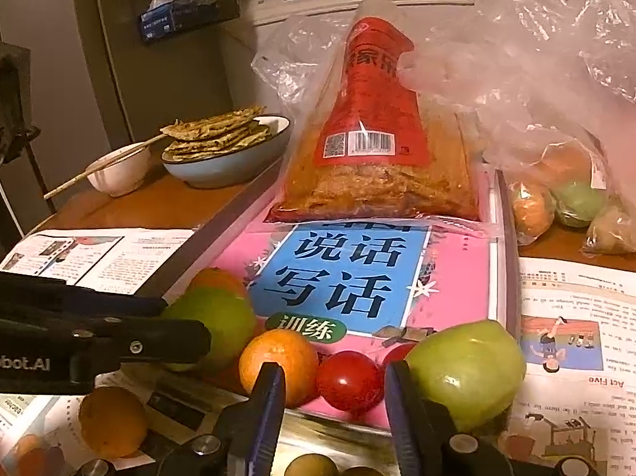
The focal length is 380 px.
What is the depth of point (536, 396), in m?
0.17
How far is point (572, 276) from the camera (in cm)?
23.5
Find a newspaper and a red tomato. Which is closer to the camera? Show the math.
Newspaper: at (114, 259), depth ≈ 34.7 cm
Red tomato: at (350, 381), depth ≈ 16.1 cm
Depths: 16.1 < 34.7
Closer to the camera: red tomato
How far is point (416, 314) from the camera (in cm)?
22.0
